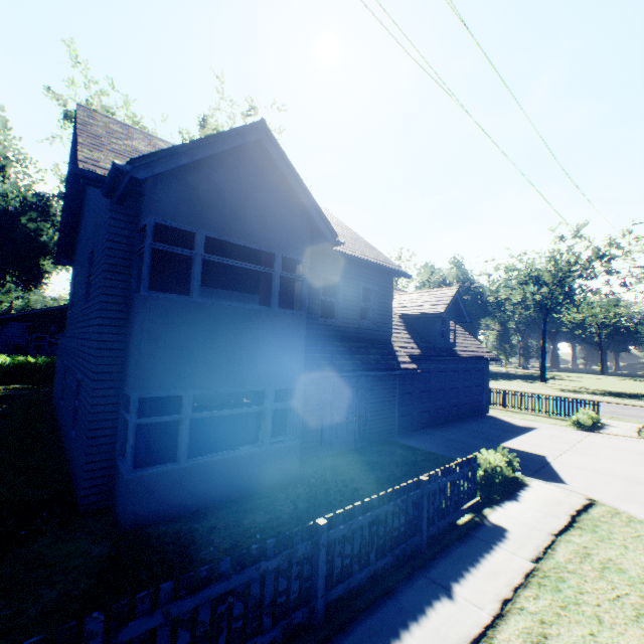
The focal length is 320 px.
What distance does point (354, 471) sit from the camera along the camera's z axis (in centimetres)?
950

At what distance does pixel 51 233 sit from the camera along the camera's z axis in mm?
28453

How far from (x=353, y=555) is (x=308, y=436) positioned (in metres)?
5.77

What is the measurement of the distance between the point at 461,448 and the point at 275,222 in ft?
34.8

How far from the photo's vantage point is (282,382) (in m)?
8.45

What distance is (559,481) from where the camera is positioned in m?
9.33

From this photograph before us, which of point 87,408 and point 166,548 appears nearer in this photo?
point 166,548

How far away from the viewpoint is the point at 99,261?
764 centimetres

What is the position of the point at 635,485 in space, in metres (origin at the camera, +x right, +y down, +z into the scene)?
(9.00, 4.69, 9.24)

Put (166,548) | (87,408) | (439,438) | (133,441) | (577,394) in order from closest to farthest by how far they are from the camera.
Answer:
(166,548)
(133,441)
(87,408)
(439,438)
(577,394)

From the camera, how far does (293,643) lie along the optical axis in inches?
152

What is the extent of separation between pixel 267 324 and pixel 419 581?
19.2 feet

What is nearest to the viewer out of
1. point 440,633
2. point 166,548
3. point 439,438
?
point 440,633

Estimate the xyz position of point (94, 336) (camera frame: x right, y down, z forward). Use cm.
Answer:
(-507, 32, 716)

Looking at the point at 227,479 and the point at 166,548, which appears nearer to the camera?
the point at 166,548

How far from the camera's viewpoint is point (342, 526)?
4551 mm

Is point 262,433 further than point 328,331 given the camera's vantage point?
No

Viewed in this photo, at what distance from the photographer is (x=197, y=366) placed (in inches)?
276

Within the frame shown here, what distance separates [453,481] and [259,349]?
17.2ft

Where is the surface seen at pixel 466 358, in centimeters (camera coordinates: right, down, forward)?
(764, 194, 1705)

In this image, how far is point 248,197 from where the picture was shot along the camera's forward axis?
312 inches

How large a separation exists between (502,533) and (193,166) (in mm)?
9955

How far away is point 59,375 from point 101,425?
11000 mm
